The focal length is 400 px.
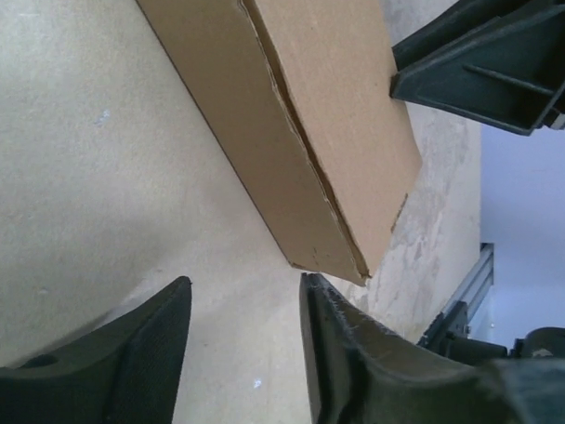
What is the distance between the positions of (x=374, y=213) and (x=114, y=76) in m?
0.13

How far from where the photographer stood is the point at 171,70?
16.1 cm

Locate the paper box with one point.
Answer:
(309, 127)

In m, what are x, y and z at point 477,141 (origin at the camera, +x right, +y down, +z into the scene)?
(0.281, -0.102, 0.587)

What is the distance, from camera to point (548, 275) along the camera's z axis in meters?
0.64

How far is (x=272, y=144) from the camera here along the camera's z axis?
0.16m

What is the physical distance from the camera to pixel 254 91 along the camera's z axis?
0.14 meters

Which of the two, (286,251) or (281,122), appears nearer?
(281,122)

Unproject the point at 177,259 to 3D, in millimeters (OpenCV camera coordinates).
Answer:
(-44, 20, 168)

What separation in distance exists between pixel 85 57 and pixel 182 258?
8.5 cm

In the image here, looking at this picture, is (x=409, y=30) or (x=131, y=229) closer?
(x=131, y=229)

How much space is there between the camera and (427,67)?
0.20 m

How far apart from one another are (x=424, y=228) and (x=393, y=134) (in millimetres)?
228

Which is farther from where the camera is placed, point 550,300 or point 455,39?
point 550,300

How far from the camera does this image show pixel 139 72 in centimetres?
15.0

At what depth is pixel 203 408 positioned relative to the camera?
7.20 inches

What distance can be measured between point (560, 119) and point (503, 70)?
4.3 centimetres

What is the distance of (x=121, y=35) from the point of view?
143 mm
